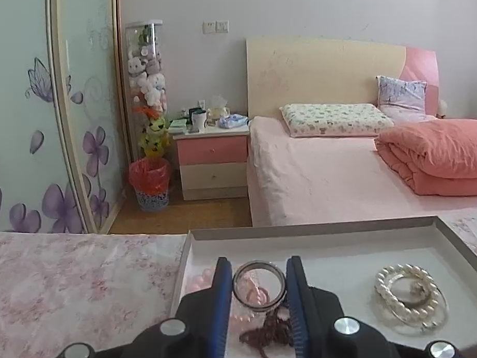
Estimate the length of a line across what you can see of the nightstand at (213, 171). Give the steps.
Physical size ≈ 46.9 cm
Opposite edges: (210, 126), (215, 198)
Size in pixels = √((215 - 210)² + (198 - 126)²) = 72 px
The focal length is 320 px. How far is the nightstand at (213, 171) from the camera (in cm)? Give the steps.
Depth = focal length × physical size / size in pixels = 320 × 46.9 / 72 = 208.4 cm
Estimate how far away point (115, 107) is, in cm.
192.6
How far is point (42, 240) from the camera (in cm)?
38.8
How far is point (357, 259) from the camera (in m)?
0.36
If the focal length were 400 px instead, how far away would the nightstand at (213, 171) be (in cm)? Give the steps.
Depth = focal length × physical size / size in pixels = 400 × 46.9 / 72 = 260.6 cm
